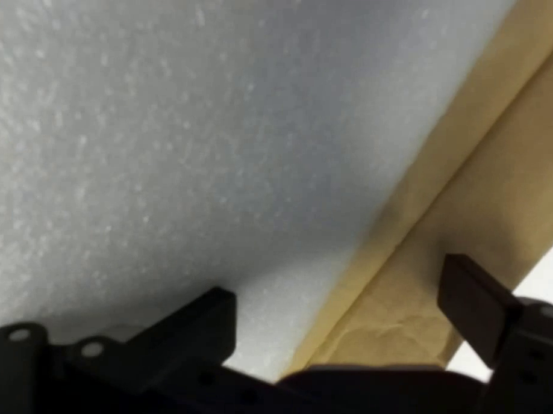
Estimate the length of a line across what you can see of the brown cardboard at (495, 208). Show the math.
Physical size ≈ 4.1 cm
Edge pixels: (453, 174), (548, 250)
Size in pixels = sqrt((548 - 453)^2 + (250 - 174)^2) = 122 px
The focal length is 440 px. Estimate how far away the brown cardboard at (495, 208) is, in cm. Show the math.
Depth = focal length * physical size / size in pixels = 440 * 4.1 / 122 = 14.8 cm
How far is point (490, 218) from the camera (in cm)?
15.6
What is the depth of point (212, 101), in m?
0.106
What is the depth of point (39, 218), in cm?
9.9
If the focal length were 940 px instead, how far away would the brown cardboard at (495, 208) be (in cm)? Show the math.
Depth = focal length * physical size / size in pixels = 940 * 4.1 / 122 = 31.6 cm
